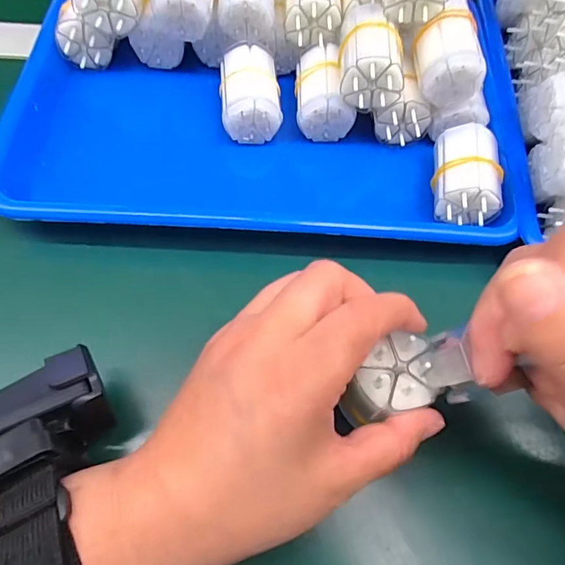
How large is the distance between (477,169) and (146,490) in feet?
0.805

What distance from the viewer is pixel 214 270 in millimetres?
289

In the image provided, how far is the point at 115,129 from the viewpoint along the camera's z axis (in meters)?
0.327

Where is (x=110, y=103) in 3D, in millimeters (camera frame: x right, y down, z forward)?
(-124, -129, 328)

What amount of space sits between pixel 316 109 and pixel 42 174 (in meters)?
0.180

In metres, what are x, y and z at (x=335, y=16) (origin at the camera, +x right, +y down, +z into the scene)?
(0.035, -0.175, 0.299)

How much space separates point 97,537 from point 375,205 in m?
0.247

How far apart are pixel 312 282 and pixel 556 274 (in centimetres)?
9.0

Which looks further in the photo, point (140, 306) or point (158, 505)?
point (140, 306)

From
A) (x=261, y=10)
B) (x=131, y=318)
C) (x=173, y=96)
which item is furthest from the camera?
(x=173, y=96)

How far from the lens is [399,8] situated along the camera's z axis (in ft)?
0.908

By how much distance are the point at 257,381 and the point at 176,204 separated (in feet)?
0.660

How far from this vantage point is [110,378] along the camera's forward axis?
0.872 ft

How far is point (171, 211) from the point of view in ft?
1.053

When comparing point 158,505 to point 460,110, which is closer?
point 158,505

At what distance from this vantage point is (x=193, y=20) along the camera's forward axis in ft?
0.990

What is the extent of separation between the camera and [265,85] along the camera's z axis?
0.303 metres

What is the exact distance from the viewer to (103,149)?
31.8 centimetres

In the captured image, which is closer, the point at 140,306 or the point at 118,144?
the point at 140,306

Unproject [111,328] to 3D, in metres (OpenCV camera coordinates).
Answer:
(-0.102, 0.027, 0.271)

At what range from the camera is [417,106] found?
11.74 inches

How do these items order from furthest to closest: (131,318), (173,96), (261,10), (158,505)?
(173,96) → (261,10) → (131,318) → (158,505)

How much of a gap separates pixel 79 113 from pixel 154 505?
26.8 cm
